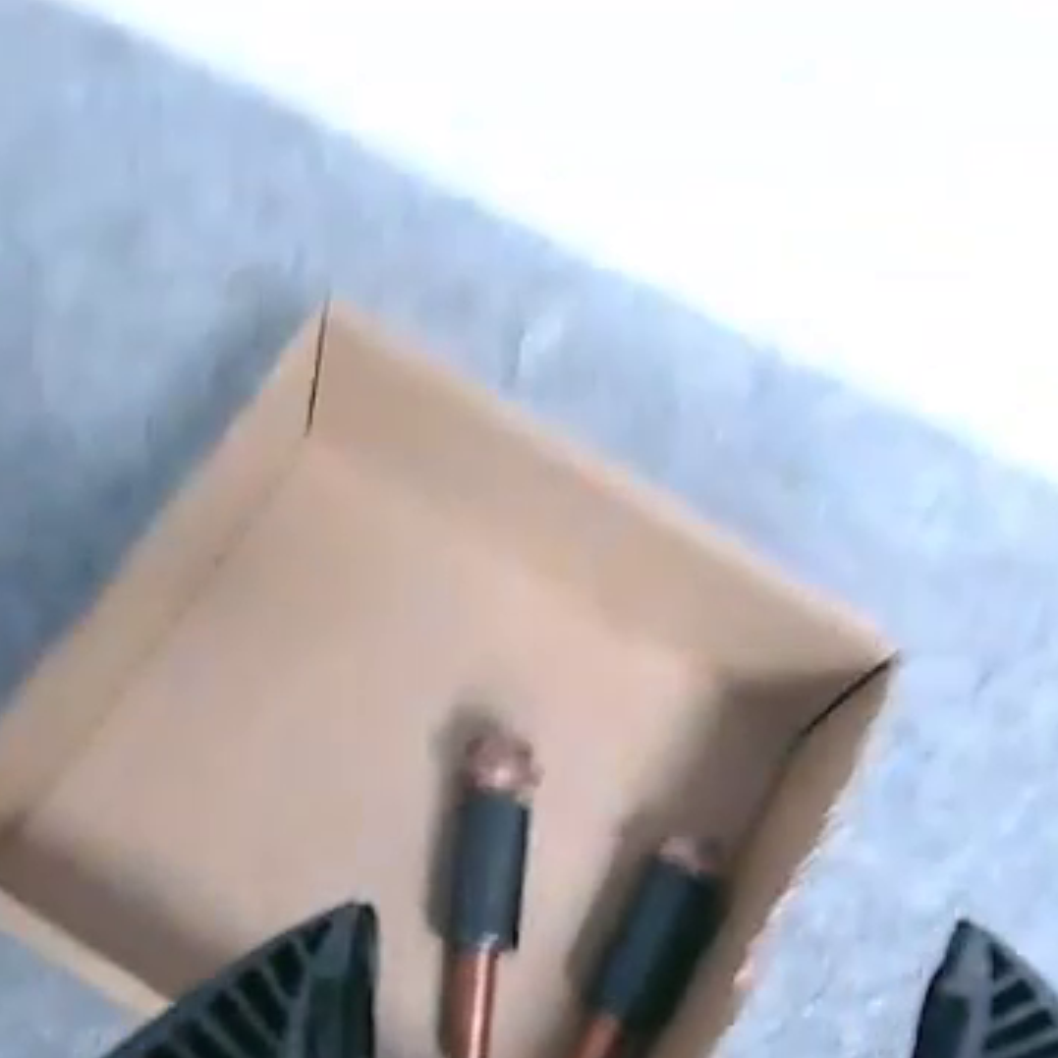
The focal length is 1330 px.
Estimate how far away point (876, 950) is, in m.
0.32
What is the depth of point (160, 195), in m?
0.36
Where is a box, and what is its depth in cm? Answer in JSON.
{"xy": [249, 682], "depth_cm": 31.8}
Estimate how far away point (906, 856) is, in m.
0.33
